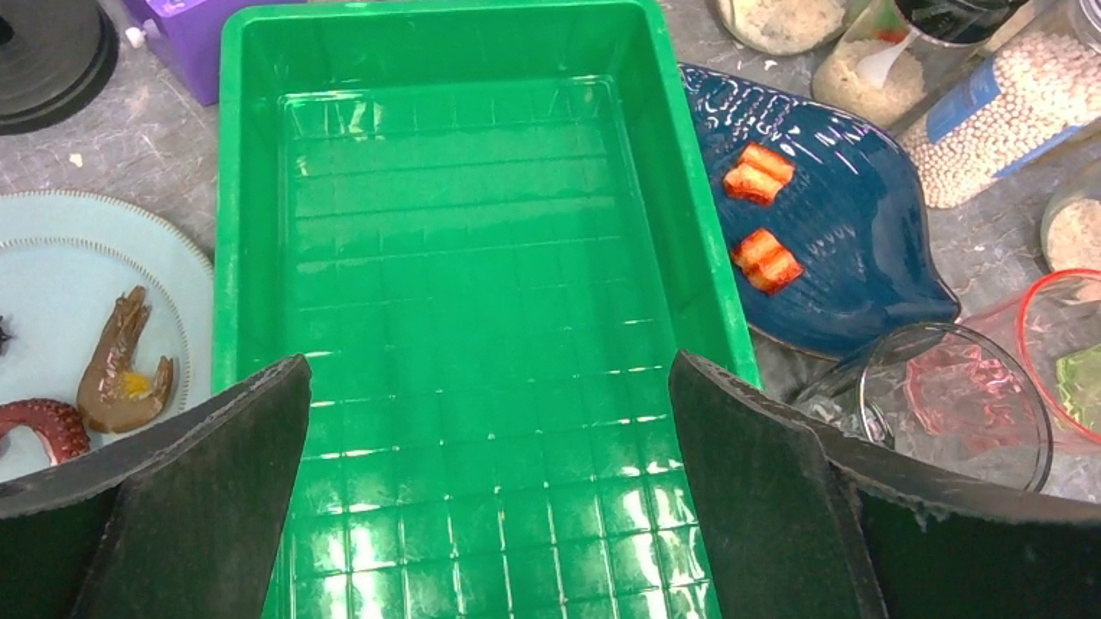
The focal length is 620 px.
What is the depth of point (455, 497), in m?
0.32
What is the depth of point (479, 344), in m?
0.34
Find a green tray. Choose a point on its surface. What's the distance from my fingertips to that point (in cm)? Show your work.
Where the fingertips would meet: pixel (489, 372), depth ≈ 14.9 cm
Green tray: pixel (469, 238), depth ≈ 36.4 cm
Ahead = object depth − fingertip depth = 36.4 − 14.9 = 21.5 cm
Right of the fingertips ≈ -1.5 cm
Down from the fingertips ≈ -5.0 cm
Distance = √(ahead² + right² + down²) = √(21.5² + (-1.5)² + (-5.0)²) = 22.1 cm
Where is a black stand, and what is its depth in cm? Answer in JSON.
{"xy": [15, 41], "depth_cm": 37.1}
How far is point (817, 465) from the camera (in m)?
0.08
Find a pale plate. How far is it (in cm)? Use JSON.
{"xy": [23, 257], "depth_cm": 33.5}
